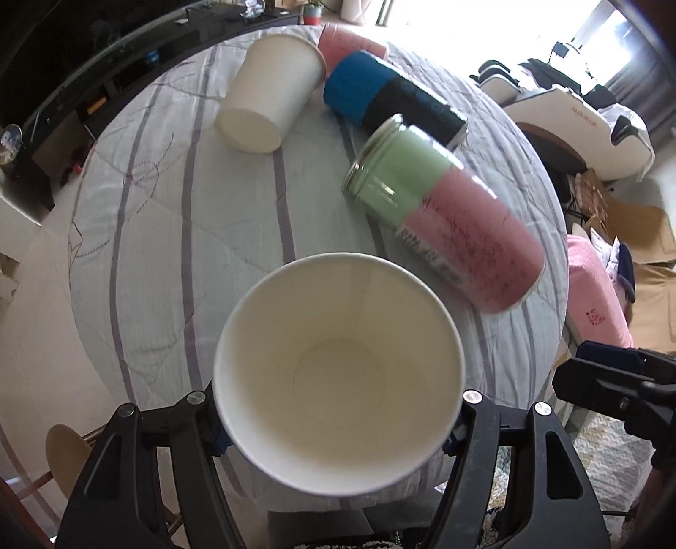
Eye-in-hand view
(1) Tell me how far into the scene the table seen at <177, 210> sits, measured from the camera.
Solution: about 0.156 metres
(2) depth check: the white paper cup seen at <338, 380> beyond pixel <210, 151>? True or false?
Solution: false
(3) Give me the direct distance from the white paper cup seen at <338, 380> to pixel <547, 262>.
Solution: about 0.253 metres
(4) How far do you reckon the table seen at <177, 210> is from pixel <254, 194>?
Solution: about 0.057 metres
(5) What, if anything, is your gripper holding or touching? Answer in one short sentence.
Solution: The gripper is holding a white cup.
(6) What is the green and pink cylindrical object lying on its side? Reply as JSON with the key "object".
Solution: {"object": "can"}
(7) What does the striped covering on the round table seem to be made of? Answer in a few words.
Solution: Quilted fabric
